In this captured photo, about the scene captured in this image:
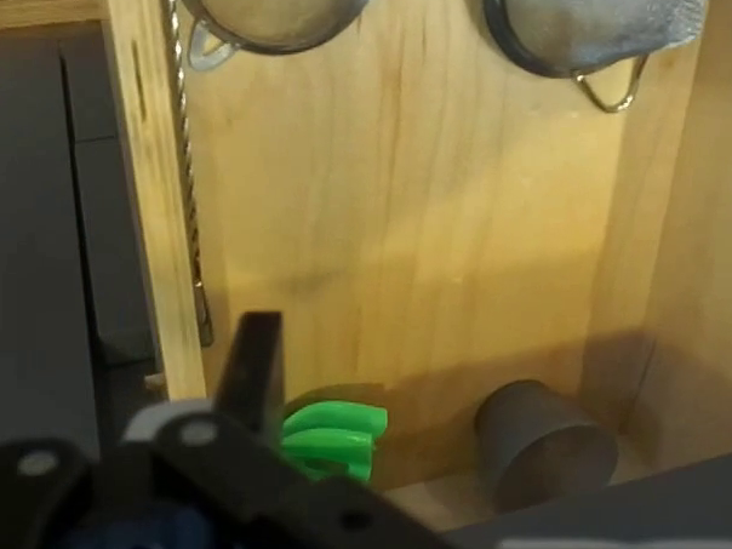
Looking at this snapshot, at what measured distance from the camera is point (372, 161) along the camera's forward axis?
0.376 m

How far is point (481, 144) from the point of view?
0.389 m

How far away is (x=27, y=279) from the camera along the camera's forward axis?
1.539 ft

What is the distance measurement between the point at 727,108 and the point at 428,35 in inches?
5.49

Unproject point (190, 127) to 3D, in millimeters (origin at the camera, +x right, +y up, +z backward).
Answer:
(-68, 57, -340)

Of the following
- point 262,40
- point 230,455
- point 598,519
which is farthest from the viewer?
point 598,519

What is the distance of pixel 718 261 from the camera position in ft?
1.363

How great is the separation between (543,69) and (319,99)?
0.093 meters

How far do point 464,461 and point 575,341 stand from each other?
3.59 inches

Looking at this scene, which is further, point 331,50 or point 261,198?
point 261,198

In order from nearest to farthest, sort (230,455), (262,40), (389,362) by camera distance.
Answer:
(230,455) < (262,40) < (389,362)

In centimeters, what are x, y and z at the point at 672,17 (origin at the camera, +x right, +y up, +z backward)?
(11.3, 9.5, -32.8)

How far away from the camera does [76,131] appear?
2.047 feet

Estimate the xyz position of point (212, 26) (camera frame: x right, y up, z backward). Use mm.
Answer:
(-55, 90, -318)

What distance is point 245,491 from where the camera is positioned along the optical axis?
0.102 meters

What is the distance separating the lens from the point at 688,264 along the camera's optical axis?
43.8 centimetres

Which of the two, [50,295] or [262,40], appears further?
[50,295]

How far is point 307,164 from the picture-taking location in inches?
14.42

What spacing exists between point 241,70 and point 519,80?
0.393ft

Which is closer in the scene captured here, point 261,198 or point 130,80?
point 130,80

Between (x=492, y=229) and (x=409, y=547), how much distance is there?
33.7cm

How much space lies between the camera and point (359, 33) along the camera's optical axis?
34.2 cm

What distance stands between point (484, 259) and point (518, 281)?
0.026 m
